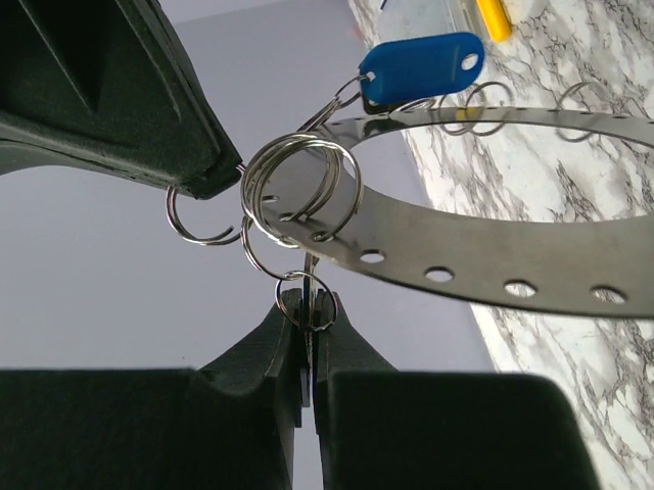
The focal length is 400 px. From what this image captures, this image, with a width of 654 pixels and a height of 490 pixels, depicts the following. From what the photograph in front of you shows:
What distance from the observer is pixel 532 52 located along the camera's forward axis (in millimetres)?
391

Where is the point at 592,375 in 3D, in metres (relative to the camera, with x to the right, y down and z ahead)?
(0.298, 0.142, 0.450)

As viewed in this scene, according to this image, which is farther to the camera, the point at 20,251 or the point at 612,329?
the point at 20,251

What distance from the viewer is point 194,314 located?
2.182 feet

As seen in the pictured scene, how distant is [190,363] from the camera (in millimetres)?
646

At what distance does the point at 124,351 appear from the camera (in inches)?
25.25

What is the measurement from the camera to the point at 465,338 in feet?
2.317

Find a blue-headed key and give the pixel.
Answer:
(421, 66)

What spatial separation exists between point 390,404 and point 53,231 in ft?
2.629

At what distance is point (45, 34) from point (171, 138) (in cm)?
4.7

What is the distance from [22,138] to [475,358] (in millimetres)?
717

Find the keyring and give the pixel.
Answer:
(358, 192)

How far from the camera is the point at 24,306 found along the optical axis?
2.116 ft

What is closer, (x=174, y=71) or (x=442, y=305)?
(x=174, y=71)

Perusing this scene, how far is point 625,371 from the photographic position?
39.9cm

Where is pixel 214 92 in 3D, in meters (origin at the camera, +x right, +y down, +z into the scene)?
(-0.222, -0.301, 0.762)

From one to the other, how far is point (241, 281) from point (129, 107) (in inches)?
23.64

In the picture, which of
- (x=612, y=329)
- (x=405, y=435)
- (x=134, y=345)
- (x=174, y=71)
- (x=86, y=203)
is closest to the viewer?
(x=405, y=435)

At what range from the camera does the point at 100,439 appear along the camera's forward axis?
30mm
